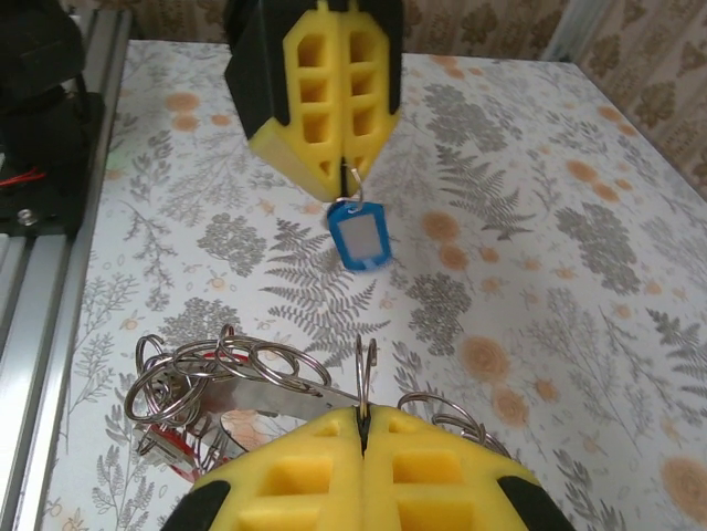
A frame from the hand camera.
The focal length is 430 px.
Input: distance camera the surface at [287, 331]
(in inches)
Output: 13.5
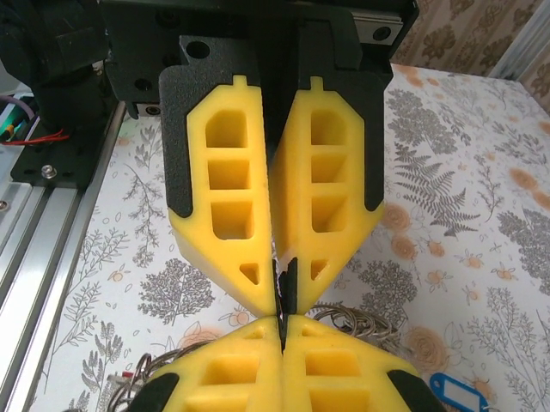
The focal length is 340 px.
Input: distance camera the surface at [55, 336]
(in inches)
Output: 10.0
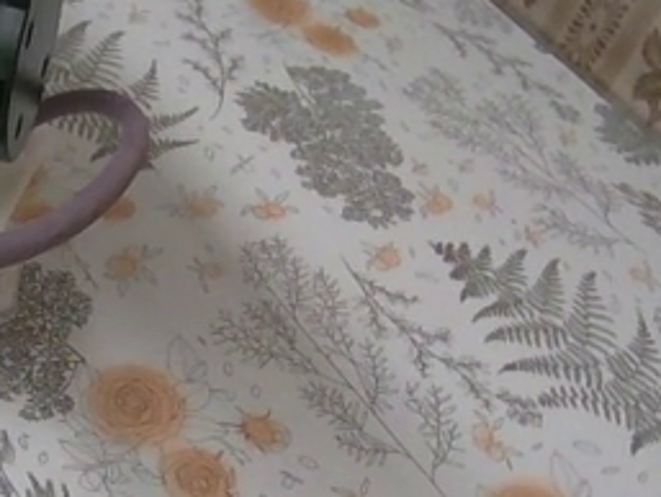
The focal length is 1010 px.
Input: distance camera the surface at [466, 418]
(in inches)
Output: 17.9
